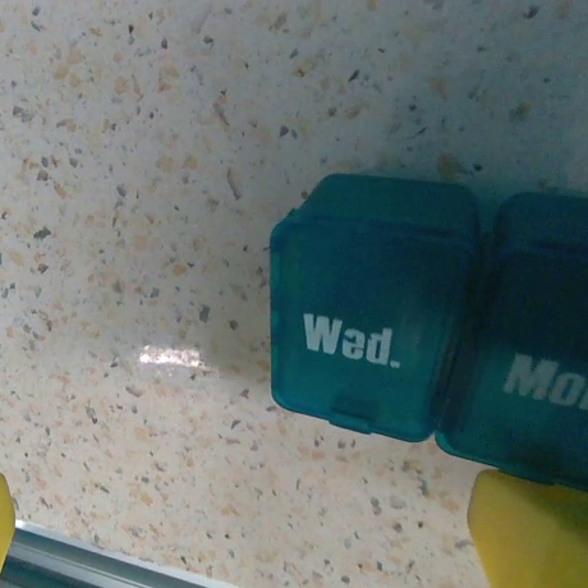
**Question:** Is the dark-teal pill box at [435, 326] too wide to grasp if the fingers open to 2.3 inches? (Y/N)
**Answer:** N

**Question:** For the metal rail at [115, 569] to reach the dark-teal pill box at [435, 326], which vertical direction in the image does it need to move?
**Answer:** up

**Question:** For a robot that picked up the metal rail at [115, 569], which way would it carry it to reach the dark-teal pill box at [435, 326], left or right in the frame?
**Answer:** right

